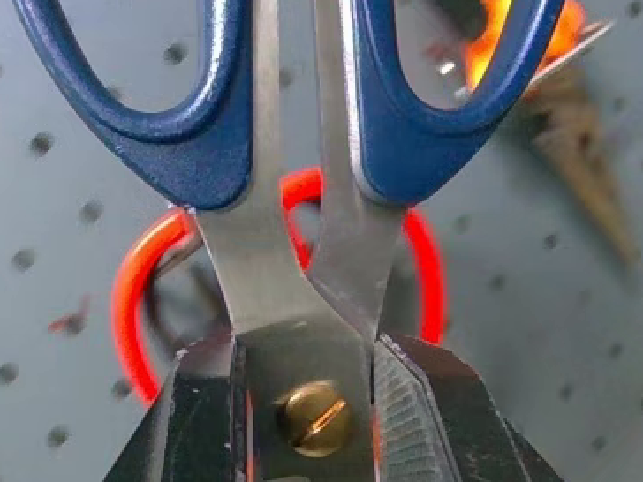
How much distance lies between the surface at (46, 173) and the surface at (352, 429), point to point in centimeters? Just the number.
15.8
From the surface at (400, 405), how far is the surface at (375, 384) in centimeters? Just the number.
0.9
From the camera's viewpoint, is the surface at (375, 384) closer in than the surface at (46, 173)? Return a boolean.
True
What's the straight distance from the surface at (188, 128) over to the surface at (274, 177) in centimeters? Just the number.
1.3
what is distance of the surface at (292, 461) to the camera
[centimeters] Just the number.
9.7
Estimate how far from the lens the surface at (352, 429) is. [centimeters] Just the number.
9.6
how far away is the surface at (400, 405) from the camera in this shot
[centimeters] Just the number.
8.9
